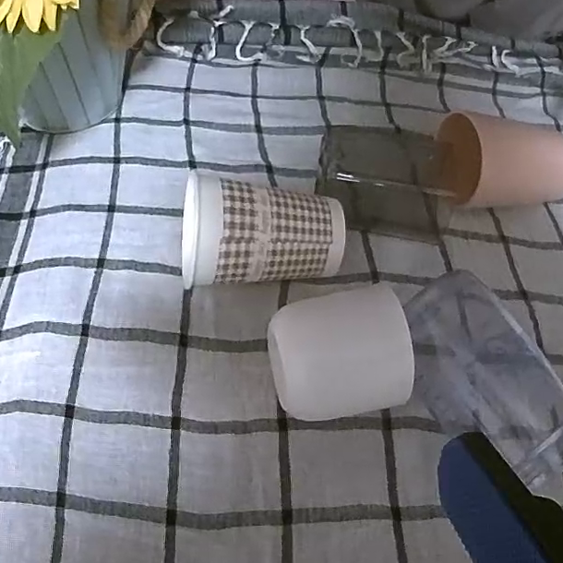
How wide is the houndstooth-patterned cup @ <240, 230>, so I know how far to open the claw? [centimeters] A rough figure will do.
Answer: 5 centimeters
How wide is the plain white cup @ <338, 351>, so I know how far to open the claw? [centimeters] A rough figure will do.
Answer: 7 centimeters
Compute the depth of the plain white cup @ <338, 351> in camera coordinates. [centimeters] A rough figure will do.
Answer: 27 centimeters
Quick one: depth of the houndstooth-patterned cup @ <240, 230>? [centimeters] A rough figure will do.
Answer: 32 centimeters
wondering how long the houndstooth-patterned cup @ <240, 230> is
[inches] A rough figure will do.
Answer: 4 inches
